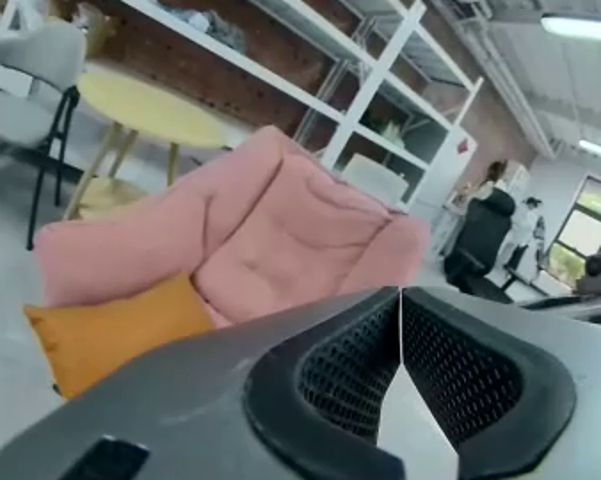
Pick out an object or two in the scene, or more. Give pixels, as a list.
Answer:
- brick wall (264, 59)

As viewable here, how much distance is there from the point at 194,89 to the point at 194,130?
1.182 metres

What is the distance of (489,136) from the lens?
3121mm

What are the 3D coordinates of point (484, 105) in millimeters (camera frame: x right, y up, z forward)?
(2445, 1752, 2735)

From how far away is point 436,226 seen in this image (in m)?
2.824

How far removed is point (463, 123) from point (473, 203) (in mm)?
1746

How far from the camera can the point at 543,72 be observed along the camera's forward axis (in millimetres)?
1932

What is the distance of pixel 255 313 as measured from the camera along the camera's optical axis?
0.770 meters

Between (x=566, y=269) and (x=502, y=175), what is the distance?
250.9cm

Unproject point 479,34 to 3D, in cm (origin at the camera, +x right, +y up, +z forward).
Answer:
(169.7, 202.1, 173.9)

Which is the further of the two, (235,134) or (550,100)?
(550,100)

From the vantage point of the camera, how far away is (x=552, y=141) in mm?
3384

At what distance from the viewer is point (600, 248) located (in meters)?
3.111

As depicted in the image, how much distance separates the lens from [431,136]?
7.131ft

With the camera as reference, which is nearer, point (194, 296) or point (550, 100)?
point (194, 296)

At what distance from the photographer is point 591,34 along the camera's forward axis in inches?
28.83

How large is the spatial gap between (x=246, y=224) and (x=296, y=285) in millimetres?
227

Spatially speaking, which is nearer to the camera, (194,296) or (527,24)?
(194,296)
